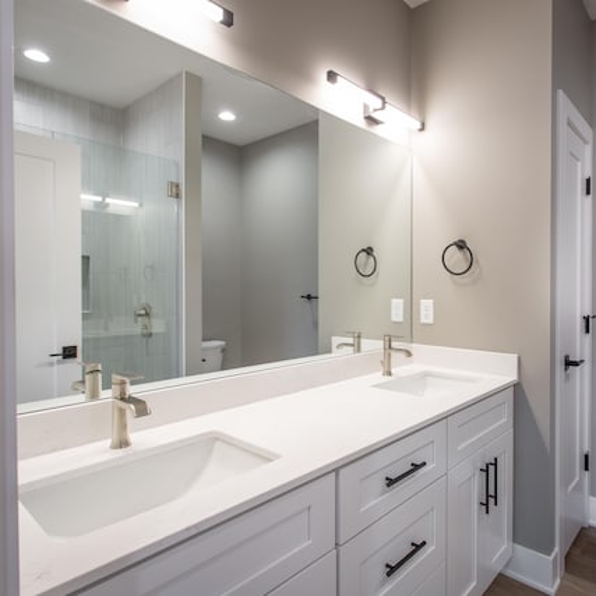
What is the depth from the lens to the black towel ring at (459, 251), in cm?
200.4
